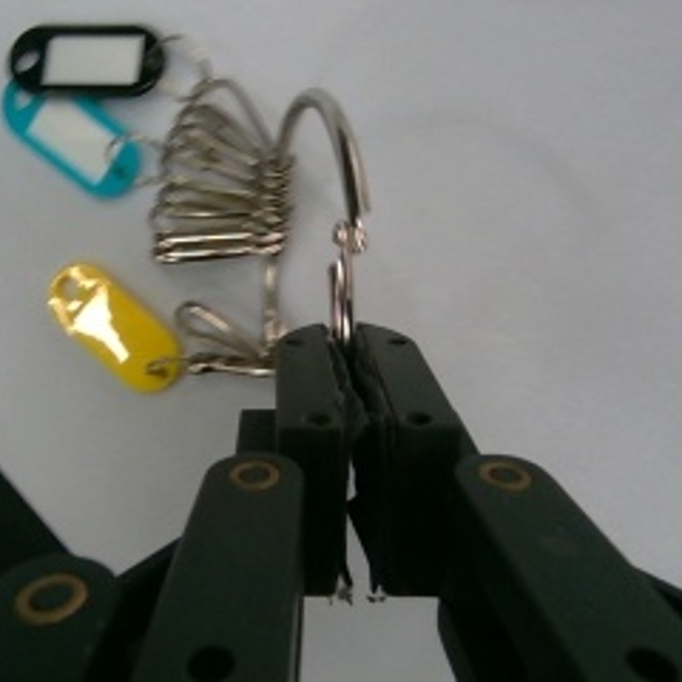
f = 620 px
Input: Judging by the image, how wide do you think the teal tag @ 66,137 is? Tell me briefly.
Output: Edge to edge, the teal tag @ 66,137 spans 23mm.
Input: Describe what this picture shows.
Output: A black gripper holds part of a metal key ring with several clips and black, teal and yellow tags attached, above a pale surface.
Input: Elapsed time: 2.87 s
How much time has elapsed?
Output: The elapsed time is 2.87 s.
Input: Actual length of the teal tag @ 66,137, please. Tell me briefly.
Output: The length of the teal tag @ 66,137 is about 47mm.
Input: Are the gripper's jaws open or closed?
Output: closed, or nearly so
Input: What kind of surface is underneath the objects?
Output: They are on a plain, light grey or whitish surface.
